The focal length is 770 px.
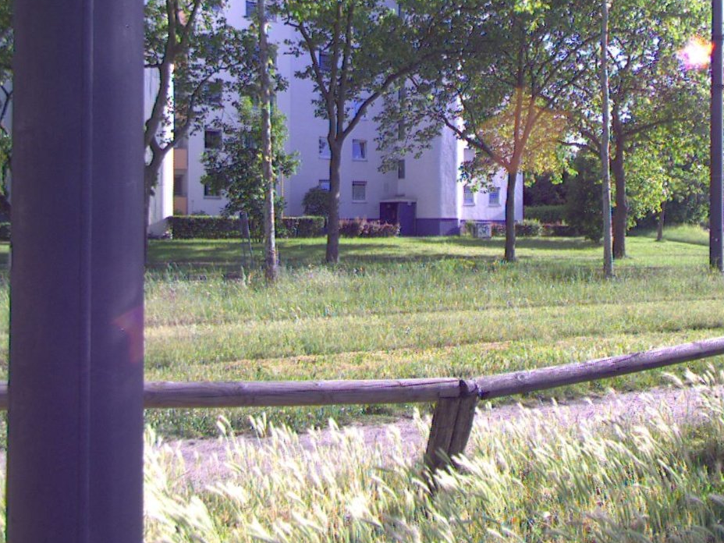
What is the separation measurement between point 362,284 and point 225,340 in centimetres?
504

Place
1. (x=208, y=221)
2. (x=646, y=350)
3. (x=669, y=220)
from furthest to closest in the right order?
(x=669, y=220) → (x=208, y=221) → (x=646, y=350)

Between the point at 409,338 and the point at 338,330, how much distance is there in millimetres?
855

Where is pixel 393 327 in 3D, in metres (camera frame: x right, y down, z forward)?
(0.39, 0.65, 9.41)

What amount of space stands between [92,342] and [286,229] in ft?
122

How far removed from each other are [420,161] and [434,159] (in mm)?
1101

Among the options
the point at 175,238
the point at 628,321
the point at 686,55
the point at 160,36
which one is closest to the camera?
the point at 628,321

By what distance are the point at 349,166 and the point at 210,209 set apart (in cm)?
1344

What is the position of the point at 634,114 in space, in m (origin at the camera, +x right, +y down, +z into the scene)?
(12.70, -7.02, 35.02)

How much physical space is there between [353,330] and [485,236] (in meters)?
36.2

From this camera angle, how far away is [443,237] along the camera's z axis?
1655 inches

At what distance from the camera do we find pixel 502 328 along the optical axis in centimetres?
954

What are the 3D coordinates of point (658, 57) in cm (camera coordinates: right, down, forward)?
(1163, -804, 2924)

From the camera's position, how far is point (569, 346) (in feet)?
27.3

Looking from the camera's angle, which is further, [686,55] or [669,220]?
[669,220]

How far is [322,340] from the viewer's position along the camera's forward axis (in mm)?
8435

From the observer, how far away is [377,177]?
2113 inches

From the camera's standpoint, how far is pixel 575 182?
48192 millimetres

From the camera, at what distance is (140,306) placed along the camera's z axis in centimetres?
1117

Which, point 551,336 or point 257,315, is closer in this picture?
point 551,336

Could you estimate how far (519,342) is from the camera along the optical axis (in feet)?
27.9

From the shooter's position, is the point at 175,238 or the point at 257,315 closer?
the point at 257,315

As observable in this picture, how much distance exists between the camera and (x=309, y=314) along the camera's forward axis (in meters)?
11.1
